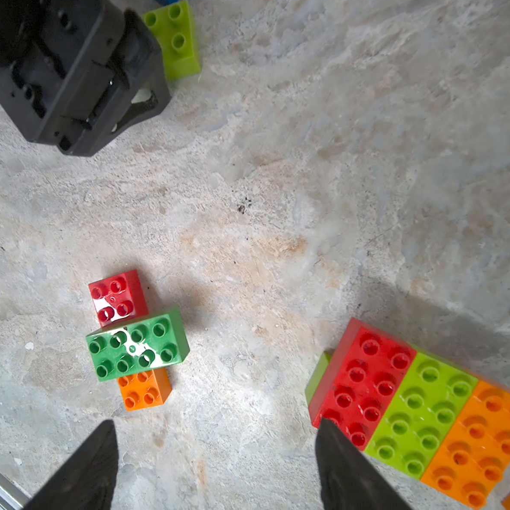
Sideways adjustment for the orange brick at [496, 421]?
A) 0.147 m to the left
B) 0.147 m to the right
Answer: B
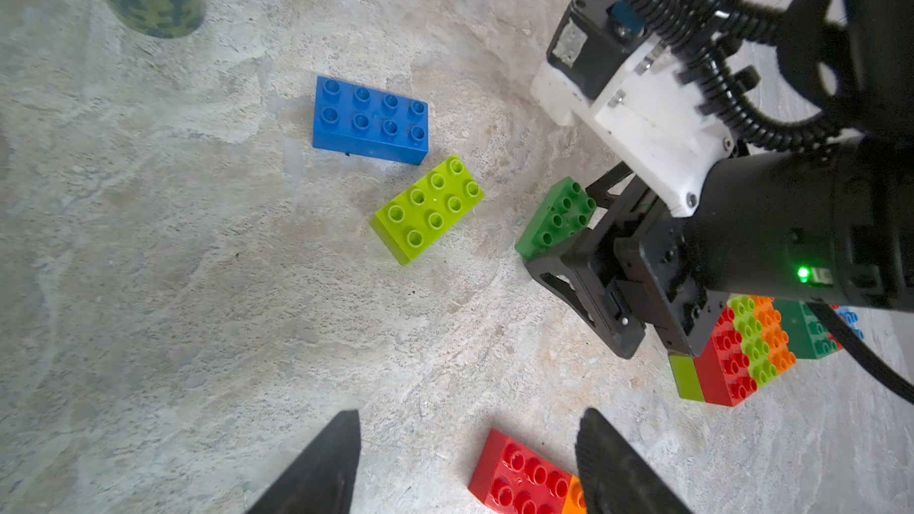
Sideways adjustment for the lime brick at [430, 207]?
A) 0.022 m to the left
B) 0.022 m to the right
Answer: A
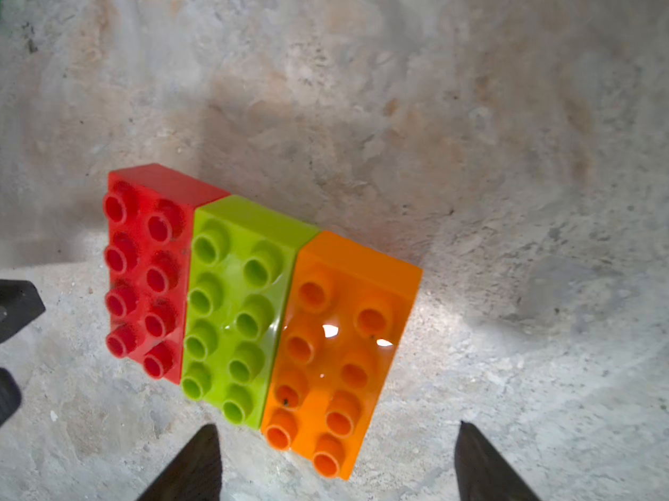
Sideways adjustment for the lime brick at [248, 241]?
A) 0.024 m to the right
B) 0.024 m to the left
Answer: B
